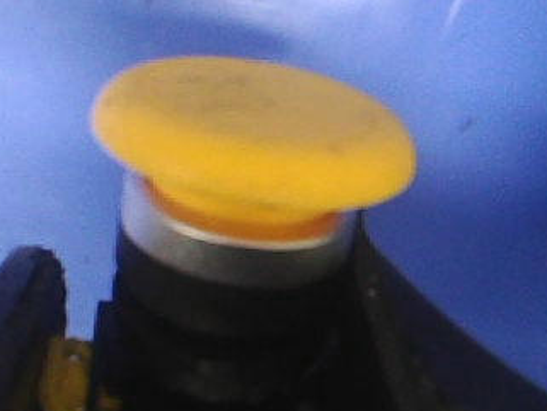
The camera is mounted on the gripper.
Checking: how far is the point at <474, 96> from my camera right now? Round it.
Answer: 6 inches
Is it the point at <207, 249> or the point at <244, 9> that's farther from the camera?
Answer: The point at <244, 9>
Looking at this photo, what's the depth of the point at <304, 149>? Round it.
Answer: 4 inches
